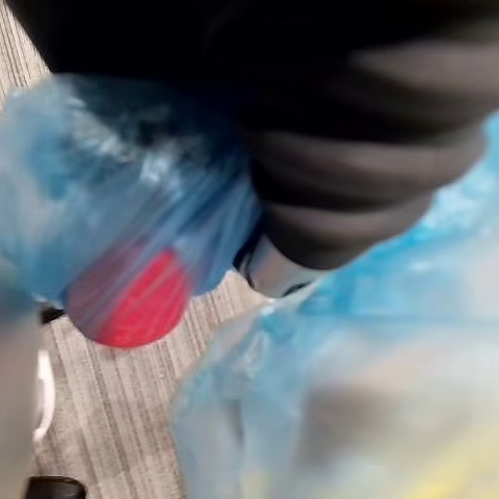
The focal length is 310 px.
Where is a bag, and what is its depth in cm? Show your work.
Position in the image: (110, 187)
Opposite edges: (23, 92), (213, 287)
Size in pixels = √((213 - 23)² + (287 - 92)²) = 272 px
True size ≈ 6.2 cm
Distance = focal length · true size / size in pixels = 310 · 6.2 / 272 = 7.1 cm
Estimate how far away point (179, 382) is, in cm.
60.4
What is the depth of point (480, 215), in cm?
12.8
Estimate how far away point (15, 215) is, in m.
0.074
